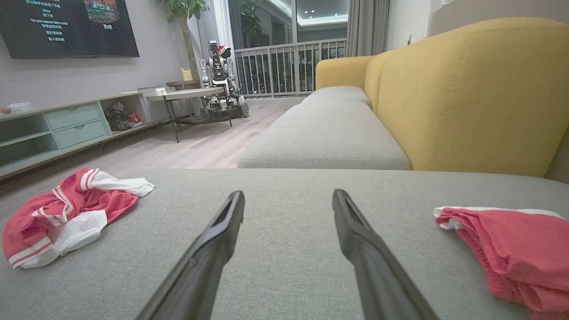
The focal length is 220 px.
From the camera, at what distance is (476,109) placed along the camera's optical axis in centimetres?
49.7

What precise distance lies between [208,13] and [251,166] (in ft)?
12.963

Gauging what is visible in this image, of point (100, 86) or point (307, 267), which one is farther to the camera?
point (100, 86)

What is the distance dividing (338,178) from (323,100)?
1273 mm

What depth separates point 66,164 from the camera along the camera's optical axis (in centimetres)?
190.3

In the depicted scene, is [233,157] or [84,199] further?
[233,157]

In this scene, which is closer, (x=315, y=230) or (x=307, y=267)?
(x=307, y=267)

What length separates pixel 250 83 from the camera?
420.2 cm

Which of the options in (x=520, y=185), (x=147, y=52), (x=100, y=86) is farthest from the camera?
(x=147, y=52)

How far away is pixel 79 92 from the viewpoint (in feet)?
6.726

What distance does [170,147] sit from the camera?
211.2 centimetres

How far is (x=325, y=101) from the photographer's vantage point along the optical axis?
146.9 cm

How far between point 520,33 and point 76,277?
884 millimetres

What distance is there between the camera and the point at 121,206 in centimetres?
39.5

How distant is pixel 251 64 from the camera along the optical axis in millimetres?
4060

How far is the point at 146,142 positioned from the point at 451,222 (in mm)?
2727

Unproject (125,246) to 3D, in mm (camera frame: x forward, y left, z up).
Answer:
(312, 227, -124)

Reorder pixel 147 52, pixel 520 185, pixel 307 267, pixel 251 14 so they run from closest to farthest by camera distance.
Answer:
pixel 307 267, pixel 520 185, pixel 147 52, pixel 251 14

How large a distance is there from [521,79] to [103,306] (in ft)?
2.653

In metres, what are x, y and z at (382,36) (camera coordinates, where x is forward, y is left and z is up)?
(3.145, -1.416, 1.770)

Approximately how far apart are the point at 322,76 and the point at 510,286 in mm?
2837

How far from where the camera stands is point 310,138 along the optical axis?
776 mm

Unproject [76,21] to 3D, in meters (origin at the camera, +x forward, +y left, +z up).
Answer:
(1.917, 1.902, 1.268)
